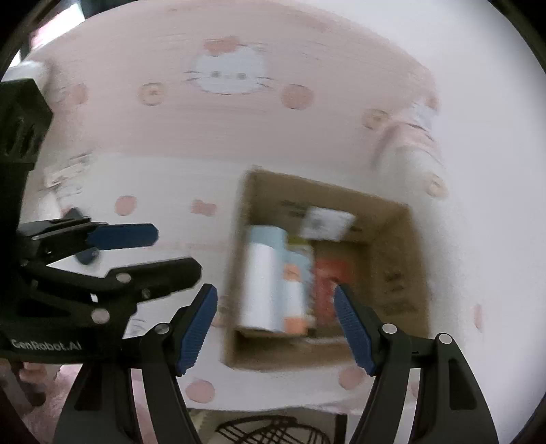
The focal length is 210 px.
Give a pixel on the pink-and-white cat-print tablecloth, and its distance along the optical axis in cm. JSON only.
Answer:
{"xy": [170, 143], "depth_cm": 46.4}

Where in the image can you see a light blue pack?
(266, 235)

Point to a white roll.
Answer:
(259, 283)

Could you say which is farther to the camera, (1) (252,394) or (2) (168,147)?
(2) (168,147)

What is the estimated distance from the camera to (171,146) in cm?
47.0

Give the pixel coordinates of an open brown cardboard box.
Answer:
(402, 259)

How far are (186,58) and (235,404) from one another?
2.370 ft

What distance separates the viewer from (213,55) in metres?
0.344

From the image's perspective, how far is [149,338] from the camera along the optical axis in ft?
0.206

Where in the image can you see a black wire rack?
(270, 430)

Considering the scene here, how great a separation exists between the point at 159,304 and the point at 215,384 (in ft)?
0.599

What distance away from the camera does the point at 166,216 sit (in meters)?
0.412

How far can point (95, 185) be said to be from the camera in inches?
14.14

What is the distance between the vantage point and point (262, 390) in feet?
1.055

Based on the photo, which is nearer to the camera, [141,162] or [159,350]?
[159,350]

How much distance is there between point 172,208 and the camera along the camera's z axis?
42.7 cm

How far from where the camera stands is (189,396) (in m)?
0.268

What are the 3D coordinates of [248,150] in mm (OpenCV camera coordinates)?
(-66, -222, 574)

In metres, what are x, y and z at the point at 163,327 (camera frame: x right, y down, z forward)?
(-0.044, 0.041, 0.071)

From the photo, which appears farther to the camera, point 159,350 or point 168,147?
point 168,147

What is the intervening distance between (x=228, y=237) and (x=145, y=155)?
309mm

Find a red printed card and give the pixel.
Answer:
(327, 283)

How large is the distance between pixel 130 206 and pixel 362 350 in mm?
479
